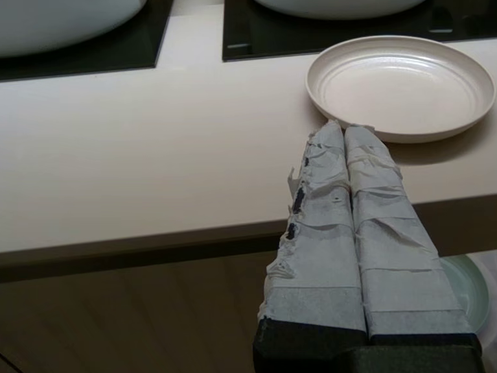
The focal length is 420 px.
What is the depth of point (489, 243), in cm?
38.6
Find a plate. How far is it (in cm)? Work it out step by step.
Position in the image: (398, 85)
Edge pixels: (307, 89), (495, 89)
Apparent span = 495 - 307 = 188 px
Real span ≈ 19.1 cm
Depth = focal length * real span / apparent span = 420 * 19.1 / 188 = 42.7 cm
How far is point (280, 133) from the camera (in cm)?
41.6
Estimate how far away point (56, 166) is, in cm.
38.9
